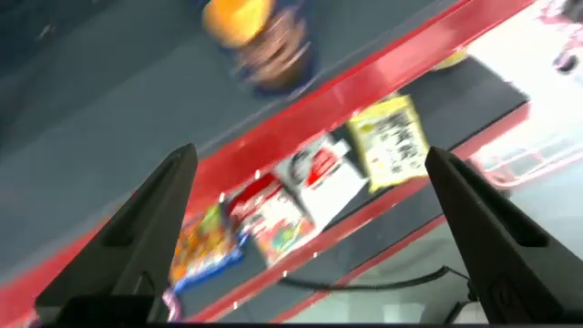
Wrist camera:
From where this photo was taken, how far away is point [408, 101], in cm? about 65.4 cm
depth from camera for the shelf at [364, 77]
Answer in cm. about 24.7 cm
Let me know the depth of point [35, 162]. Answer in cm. about 30.7 cm
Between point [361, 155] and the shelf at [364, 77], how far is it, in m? about 0.412 m
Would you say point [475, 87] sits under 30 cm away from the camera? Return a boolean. false
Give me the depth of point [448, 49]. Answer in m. about 0.256 m
